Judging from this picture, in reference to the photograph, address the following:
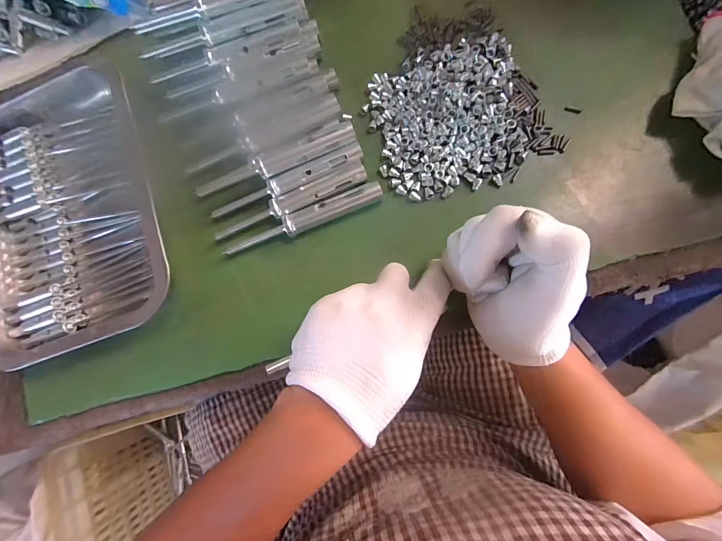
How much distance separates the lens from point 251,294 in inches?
11.85

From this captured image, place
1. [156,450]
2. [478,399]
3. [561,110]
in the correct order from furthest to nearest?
1. [156,450]
2. [478,399]
3. [561,110]

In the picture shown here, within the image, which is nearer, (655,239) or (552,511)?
(552,511)

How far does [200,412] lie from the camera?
1.477 ft

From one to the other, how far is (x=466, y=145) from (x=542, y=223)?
145 millimetres

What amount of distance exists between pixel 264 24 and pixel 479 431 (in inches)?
17.35

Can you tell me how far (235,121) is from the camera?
294mm

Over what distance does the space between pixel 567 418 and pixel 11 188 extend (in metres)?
0.528

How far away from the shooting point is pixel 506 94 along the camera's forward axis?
0.289 metres

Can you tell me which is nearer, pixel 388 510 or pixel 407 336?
pixel 407 336

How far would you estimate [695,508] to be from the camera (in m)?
0.235

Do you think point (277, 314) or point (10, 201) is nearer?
point (277, 314)

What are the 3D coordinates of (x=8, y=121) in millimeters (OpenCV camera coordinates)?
(-363, -153, 349)

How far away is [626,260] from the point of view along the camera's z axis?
0.268 meters

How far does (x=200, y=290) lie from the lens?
1.011 feet

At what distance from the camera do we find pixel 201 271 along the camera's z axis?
0.307 meters

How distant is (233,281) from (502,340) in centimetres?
22.6

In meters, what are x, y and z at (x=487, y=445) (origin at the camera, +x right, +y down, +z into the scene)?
(0.128, 0.177, 0.343)

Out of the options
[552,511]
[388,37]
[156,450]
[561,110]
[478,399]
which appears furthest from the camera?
[156,450]

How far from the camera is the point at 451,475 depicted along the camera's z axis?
0.261m

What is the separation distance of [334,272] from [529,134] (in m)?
0.200

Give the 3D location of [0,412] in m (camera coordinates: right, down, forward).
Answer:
(-0.351, 0.138, 0.330)

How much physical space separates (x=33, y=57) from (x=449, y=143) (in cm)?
45.1
